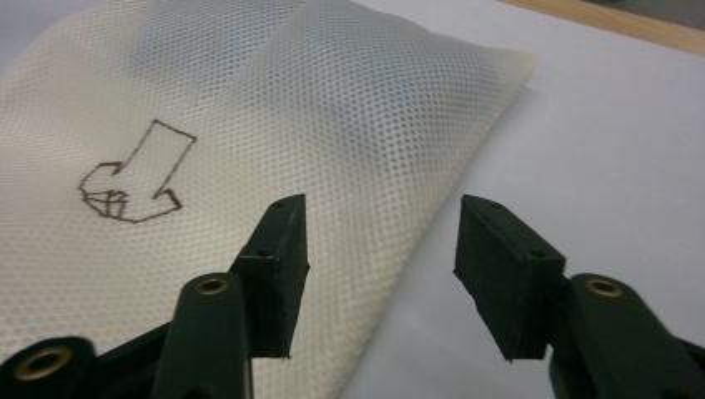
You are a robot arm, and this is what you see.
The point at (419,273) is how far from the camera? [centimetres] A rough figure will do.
16
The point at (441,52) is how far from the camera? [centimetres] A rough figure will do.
21
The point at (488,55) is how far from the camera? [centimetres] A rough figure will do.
22
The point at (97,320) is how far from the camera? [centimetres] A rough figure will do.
14
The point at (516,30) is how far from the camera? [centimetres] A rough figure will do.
28
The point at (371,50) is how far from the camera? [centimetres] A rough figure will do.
21
